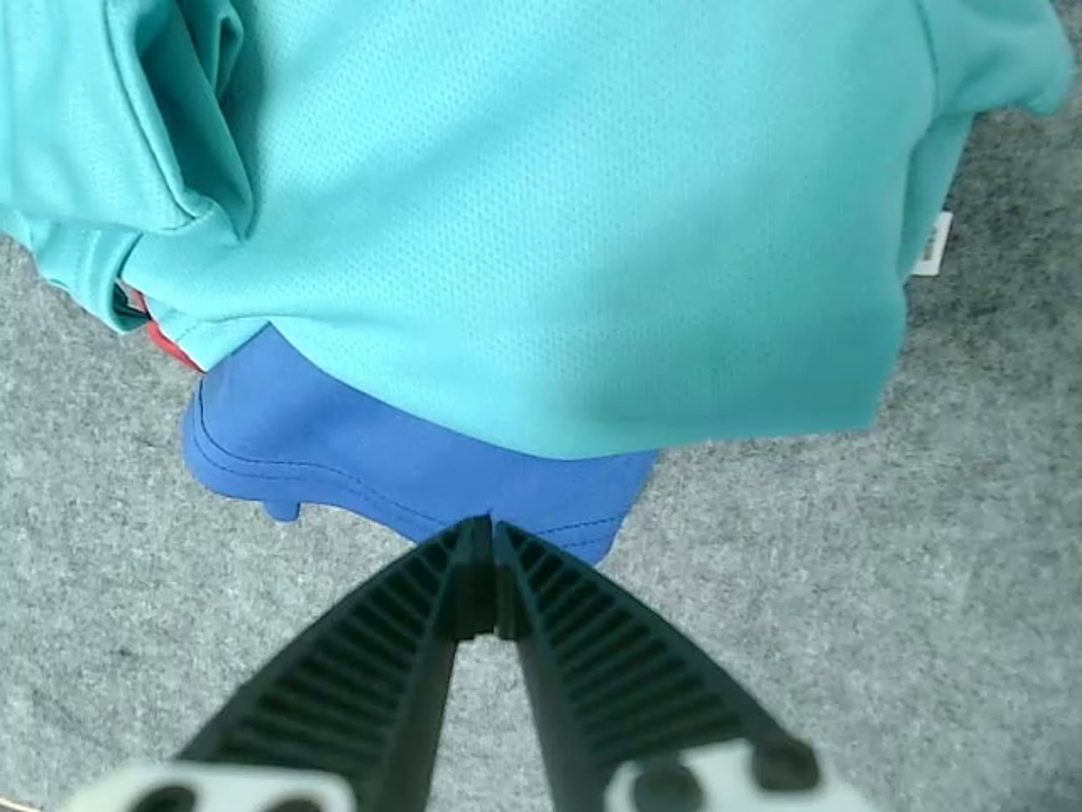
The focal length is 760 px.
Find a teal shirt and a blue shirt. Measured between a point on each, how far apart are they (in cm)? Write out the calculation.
Teal shirt: at (558, 219), depth ~ 14.0 cm
Blue shirt: at (374, 447), depth ~ 19.3 cm
Gap in the image plane ~ 6.4 cm
Depth gap = 19.3 - 14.0 = 5.3 cm
Distance = sqrt(gap in the image plane**2 + depth gap**2) = sqrt(6.4**2 + 5.3**2) = 8.3 cm
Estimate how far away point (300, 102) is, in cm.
15.6
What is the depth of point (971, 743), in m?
0.223
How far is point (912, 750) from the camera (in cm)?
22.7
